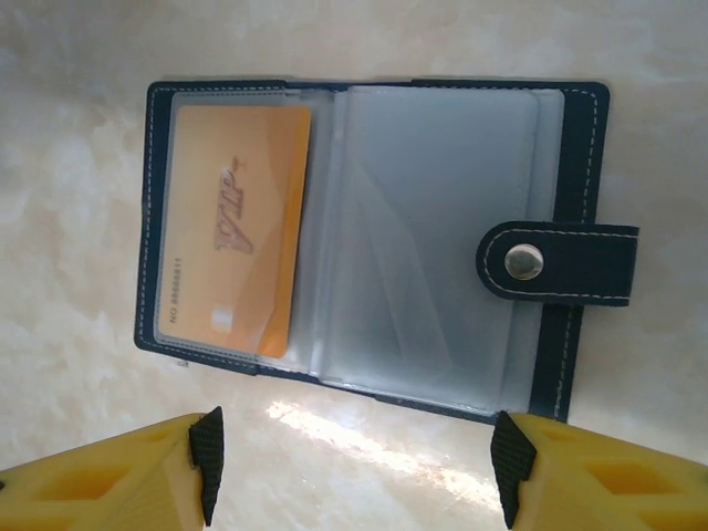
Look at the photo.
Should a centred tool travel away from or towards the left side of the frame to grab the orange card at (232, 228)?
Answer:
towards
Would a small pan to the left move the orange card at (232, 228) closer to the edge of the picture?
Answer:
no
